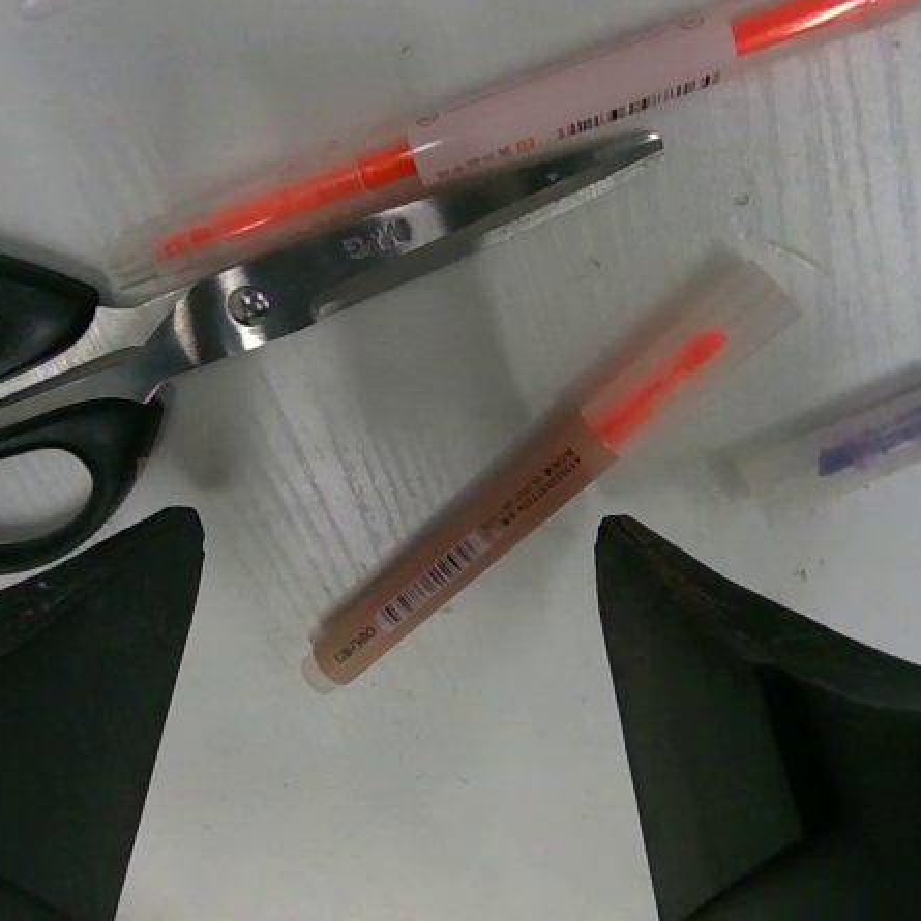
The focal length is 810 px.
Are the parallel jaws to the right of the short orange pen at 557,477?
nope

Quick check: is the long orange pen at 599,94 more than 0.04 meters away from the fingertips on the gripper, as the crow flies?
yep

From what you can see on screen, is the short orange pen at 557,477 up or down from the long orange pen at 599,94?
down

